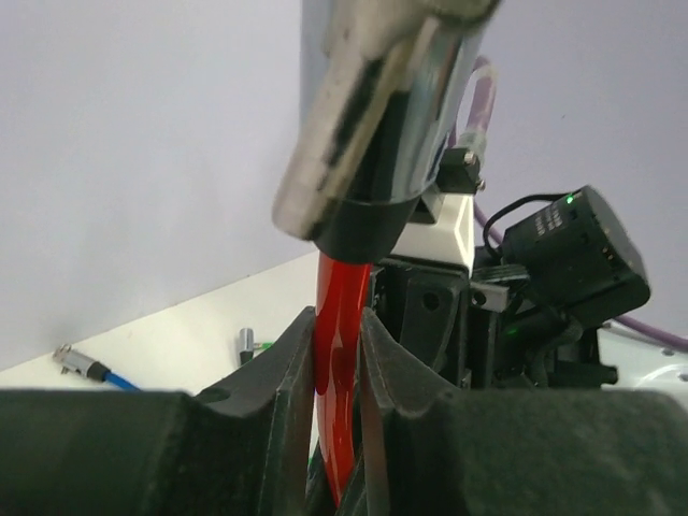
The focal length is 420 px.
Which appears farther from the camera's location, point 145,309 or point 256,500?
point 145,309

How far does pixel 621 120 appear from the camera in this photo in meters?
0.596

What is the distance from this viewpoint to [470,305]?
18.7cm

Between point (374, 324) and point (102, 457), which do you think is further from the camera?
point (374, 324)

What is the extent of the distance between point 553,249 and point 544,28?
572 mm

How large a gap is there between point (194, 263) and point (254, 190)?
0.154 meters

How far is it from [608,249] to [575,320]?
0.049 metres

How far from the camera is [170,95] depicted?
1.616 feet

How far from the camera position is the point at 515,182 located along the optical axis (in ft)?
2.438

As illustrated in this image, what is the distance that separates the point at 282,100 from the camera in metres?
0.605

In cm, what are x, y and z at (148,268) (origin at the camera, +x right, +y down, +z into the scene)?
(-29.5, 0.6, 62.0)

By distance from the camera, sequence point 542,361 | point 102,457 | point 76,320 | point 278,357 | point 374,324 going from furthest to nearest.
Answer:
point 76,320, point 542,361, point 374,324, point 278,357, point 102,457

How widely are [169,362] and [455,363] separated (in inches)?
21.44

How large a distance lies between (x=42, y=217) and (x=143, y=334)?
236 mm

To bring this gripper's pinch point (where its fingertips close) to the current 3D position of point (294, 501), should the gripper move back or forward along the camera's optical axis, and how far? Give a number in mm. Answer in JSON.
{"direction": "back", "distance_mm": 68}

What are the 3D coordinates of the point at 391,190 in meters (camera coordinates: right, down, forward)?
(0.008, -0.014, 0.077)

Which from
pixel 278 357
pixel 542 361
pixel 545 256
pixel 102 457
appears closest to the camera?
pixel 102 457

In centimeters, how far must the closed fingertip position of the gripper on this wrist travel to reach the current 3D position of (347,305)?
4.6

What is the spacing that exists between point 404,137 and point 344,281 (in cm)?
3.9

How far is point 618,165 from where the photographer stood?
61.8 centimetres

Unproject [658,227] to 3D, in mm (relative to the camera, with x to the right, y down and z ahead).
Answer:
(457, -54, 605)

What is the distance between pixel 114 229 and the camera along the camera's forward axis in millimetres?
545

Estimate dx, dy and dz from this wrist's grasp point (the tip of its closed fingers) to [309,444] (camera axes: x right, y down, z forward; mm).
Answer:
(-6, 28, -42)

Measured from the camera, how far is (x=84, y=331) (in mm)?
607

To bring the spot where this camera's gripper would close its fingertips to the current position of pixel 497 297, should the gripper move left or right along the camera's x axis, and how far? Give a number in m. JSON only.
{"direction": "right", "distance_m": 0.068}

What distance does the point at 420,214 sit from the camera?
178 mm

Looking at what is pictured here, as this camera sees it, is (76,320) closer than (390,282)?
No
